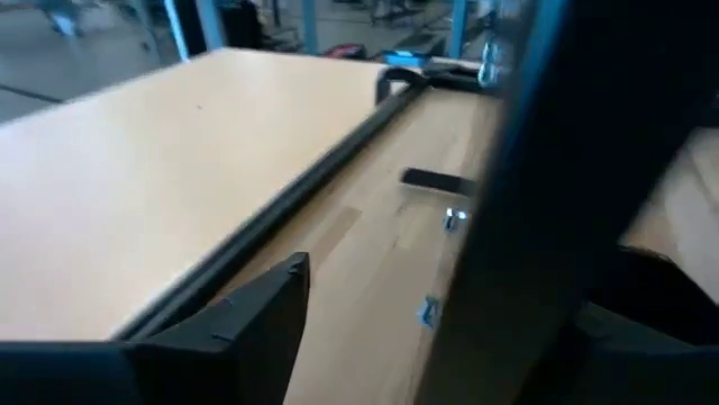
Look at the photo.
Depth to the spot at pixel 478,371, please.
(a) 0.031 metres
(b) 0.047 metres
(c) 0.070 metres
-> c
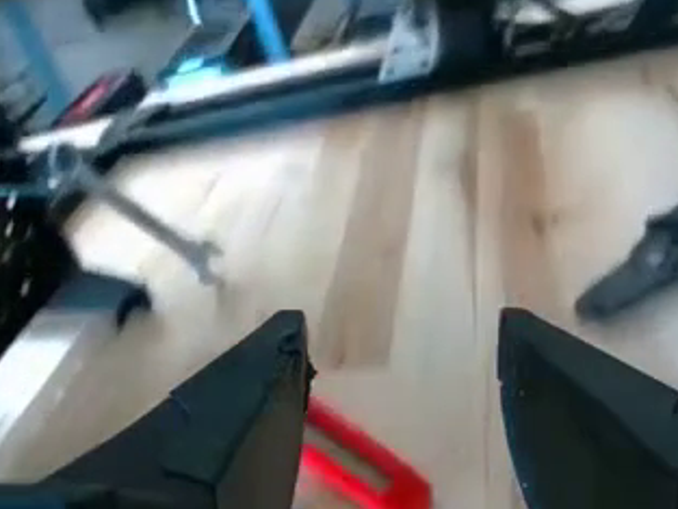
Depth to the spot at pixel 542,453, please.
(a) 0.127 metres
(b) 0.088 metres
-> b
